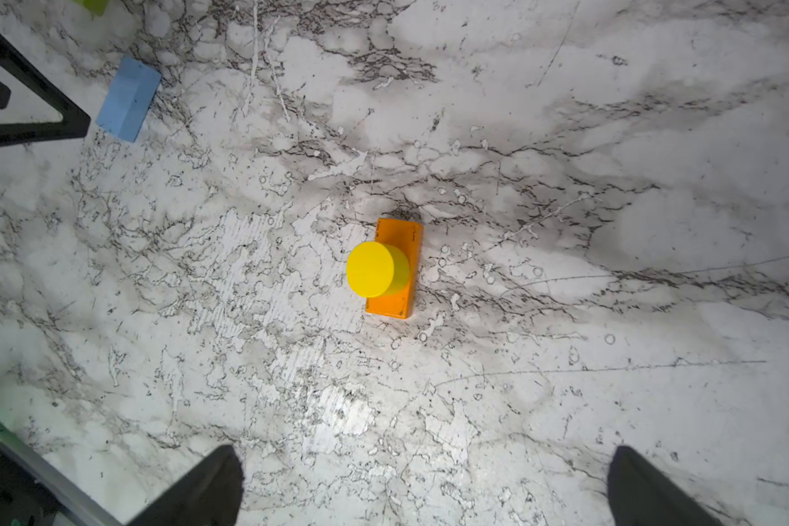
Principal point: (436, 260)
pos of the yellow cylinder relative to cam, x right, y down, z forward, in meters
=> (-0.028, 0.007, 0.208)
